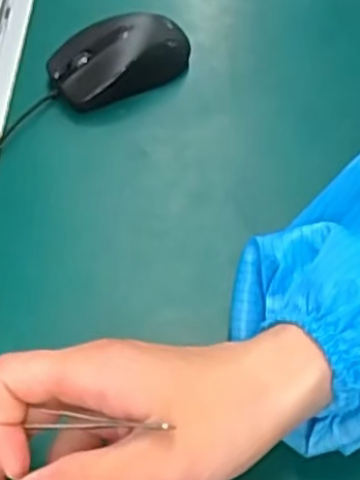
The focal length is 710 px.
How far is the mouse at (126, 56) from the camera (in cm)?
52.5
